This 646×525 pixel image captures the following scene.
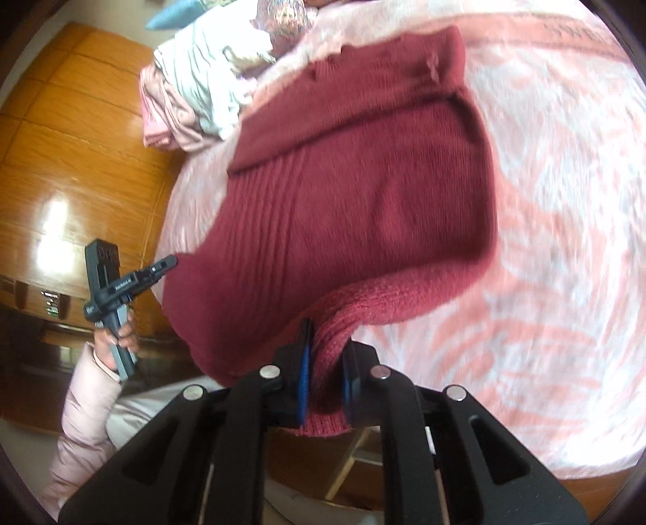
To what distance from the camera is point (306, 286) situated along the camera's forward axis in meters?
0.28

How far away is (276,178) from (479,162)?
0.977ft

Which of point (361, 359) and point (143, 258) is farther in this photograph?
point (143, 258)

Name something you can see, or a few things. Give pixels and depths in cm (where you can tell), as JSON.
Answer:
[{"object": "bed", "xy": [565, 202]}, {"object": "dark red knit sweater", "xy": [363, 182], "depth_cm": 27.2}]

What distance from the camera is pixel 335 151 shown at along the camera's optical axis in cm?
31.2

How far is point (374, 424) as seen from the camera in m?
0.07

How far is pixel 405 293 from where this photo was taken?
135 millimetres

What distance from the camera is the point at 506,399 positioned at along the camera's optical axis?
138mm

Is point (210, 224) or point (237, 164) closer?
point (237, 164)

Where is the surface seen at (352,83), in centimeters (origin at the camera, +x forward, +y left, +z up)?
(31.4, -4.4, 28.7)

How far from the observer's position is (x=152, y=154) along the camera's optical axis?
153.7cm

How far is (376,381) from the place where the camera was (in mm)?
74

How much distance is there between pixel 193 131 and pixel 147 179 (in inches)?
54.64

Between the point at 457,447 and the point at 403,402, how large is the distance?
0.073 ft

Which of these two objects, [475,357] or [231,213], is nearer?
[475,357]

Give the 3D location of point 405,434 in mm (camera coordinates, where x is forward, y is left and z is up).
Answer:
(51, -21, -43)

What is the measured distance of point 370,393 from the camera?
0.247 feet

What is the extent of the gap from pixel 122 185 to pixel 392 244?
83.35 inches
